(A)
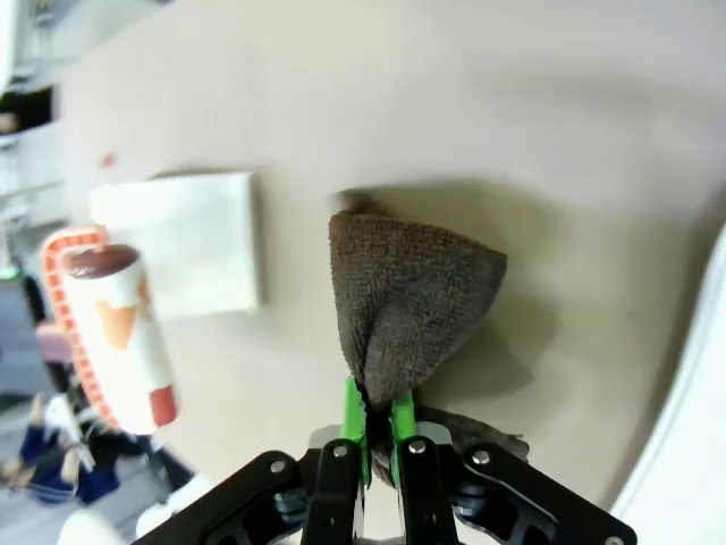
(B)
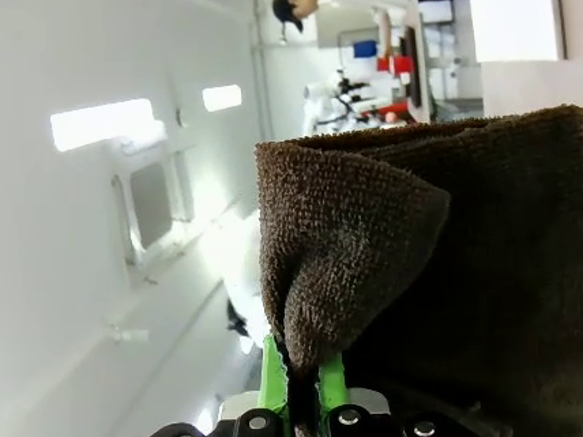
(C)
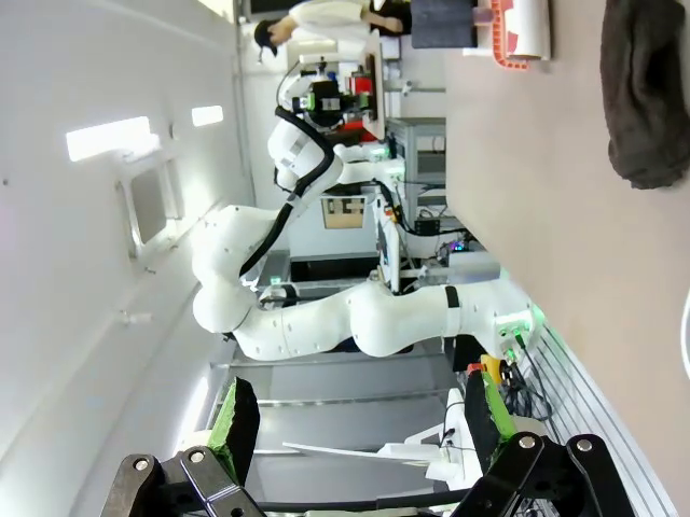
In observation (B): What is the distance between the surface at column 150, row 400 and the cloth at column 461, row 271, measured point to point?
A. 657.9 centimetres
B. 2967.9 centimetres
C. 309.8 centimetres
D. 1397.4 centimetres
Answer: C
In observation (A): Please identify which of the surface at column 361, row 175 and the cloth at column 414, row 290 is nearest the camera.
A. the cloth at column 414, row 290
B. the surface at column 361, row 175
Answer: A
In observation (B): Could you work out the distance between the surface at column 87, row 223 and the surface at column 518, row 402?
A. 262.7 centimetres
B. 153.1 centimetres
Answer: A
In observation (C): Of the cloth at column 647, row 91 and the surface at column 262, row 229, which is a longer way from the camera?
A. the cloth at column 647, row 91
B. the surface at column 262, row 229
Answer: B
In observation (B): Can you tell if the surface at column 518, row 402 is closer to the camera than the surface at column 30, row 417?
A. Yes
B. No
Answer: A
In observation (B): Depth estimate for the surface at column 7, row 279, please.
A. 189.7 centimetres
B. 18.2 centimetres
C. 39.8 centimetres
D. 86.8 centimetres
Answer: A
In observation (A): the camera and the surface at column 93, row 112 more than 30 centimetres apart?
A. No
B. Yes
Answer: B
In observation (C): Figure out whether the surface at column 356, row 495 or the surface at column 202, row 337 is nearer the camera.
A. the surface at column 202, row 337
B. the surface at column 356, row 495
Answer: B
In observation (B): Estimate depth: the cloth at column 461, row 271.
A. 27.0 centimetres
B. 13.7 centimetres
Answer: B
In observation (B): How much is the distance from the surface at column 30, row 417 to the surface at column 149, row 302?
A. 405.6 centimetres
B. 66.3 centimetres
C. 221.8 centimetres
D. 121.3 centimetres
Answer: D
